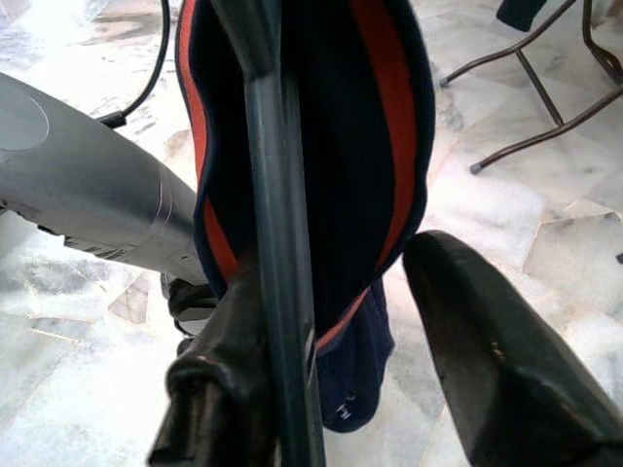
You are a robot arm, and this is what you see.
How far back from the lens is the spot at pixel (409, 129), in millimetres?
~78 millimetres
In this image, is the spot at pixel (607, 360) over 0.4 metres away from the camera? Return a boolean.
true
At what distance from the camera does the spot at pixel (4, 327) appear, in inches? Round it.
~34 inches
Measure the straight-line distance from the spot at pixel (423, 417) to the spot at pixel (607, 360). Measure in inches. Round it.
~16 inches
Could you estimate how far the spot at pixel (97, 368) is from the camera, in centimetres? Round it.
~81 centimetres
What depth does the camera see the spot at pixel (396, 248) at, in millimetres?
~93 millimetres
